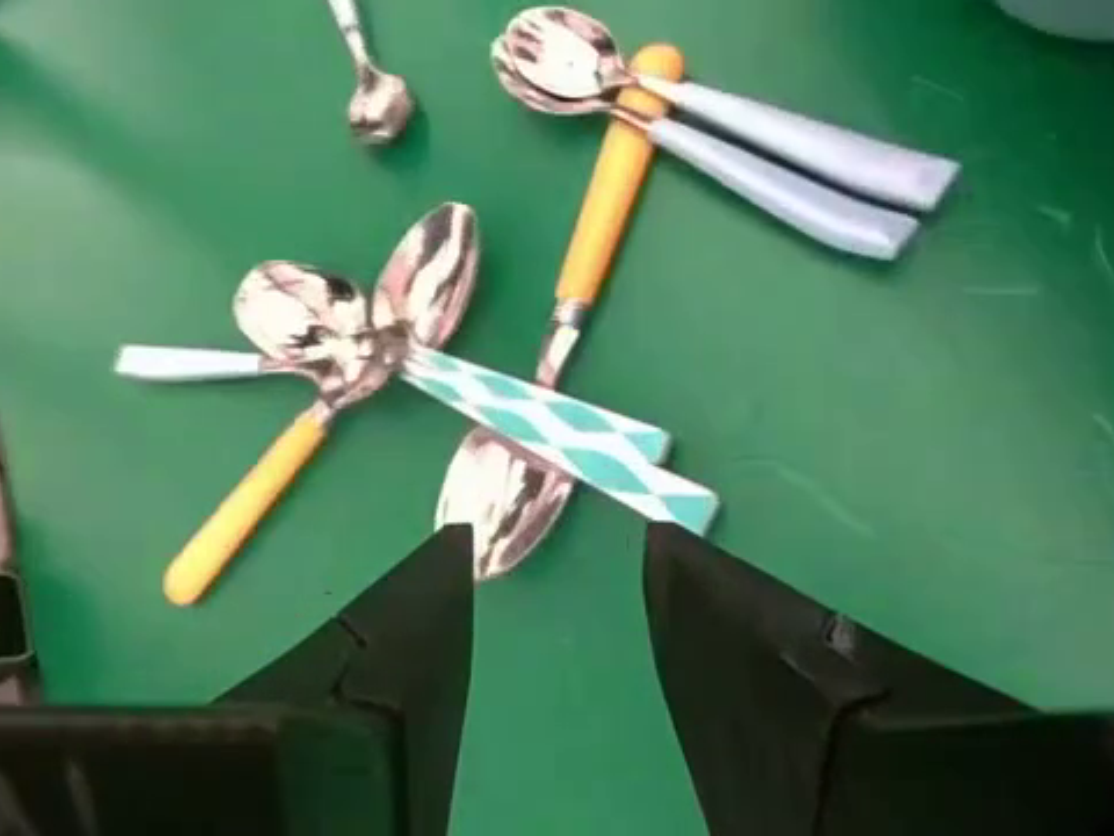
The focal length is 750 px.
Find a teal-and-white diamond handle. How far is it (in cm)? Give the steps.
Position in the image: (565, 430)
Opposite edges: (547, 460), (579, 401)
Apparent size = sqrt((579 - 547)**2 + (460 - 401)**2) = 67 px
Real size ~ 2.1 cm
Depth = focal length * real size / apparent size = 750 * 2.1 / 67 = 23.5 cm
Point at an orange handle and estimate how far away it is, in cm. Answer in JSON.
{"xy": [193, 570], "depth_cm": 29.4}
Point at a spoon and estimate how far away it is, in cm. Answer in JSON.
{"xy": [560, 45], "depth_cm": 25.6}
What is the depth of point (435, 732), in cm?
7.4
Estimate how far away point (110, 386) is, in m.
0.352
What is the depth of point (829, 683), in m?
0.061
